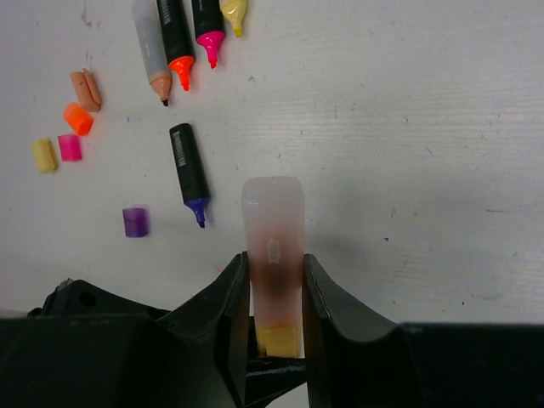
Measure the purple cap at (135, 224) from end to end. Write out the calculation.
Actual size ≈ 3.2 cm
Endpoints: (134, 207), (137, 237)
Apparent size = √((137 - 134)² + (237 - 207)²) = 30 px
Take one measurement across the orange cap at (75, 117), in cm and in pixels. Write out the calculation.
Actual size ≈ 3.6 cm
Endpoints: (65, 107), (88, 130)
Apparent size = √((88 - 65)² + (130 - 107)²) = 33 px
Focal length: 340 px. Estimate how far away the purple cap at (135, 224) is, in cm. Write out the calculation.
Distance from the camera = focal length · actual size / apparent size = 340 · 3.2 / 30 = 36.3 cm
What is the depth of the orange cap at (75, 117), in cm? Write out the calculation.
Distance from the camera = focal length · actual size / apparent size = 340 · 3.6 / 33 = 37.1 cm
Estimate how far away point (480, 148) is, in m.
0.211
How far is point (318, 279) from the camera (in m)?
0.112
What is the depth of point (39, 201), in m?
0.459
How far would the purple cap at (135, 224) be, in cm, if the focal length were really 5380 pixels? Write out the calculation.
Distance from the camera = focal length · actual size / apparent size = 5380 · 3.2 / 30 = 573.9 cm
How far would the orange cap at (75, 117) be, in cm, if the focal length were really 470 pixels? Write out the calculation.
Distance from the camera = focal length · actual size / apparent size = 470 · 3.6 / 33 = 51.3 cm
